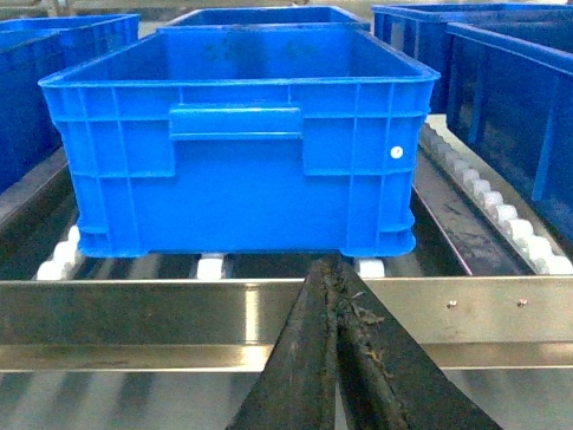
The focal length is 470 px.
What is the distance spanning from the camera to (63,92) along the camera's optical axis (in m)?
0.355

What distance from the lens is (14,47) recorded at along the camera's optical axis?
57.0cm

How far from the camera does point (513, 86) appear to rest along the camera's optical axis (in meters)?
0.571

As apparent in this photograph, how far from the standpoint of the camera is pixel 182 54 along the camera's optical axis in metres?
0.729

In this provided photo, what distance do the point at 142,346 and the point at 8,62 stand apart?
0.397 m

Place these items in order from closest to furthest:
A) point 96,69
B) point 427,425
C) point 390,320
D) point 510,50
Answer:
point 427,425 < point 390,320 < point 96,69 < point 510,50

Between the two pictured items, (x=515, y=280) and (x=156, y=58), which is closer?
(x=515, y=280)

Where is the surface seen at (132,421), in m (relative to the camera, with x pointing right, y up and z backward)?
(-0.215, -0.288, -0.658)

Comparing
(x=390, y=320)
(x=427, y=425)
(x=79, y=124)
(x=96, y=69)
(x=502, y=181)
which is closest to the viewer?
(x=427, y=425)

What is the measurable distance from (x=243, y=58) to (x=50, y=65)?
29.4cm

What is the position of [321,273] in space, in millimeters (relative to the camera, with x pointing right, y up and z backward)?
(7, -11, -92)

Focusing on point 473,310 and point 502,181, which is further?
point 502,181

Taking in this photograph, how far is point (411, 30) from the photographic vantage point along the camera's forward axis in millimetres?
853

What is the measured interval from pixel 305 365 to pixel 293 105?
30.2 cm

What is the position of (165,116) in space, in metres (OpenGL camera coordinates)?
(-0.093, 0.076, -0.359)

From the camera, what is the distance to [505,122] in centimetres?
60.5

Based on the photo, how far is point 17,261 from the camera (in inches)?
19.56

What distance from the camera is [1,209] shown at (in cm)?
47.2

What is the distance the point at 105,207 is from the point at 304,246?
0.575 feet

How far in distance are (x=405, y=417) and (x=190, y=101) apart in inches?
12.92

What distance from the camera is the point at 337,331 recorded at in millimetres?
78

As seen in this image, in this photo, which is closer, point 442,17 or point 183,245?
point 183,245
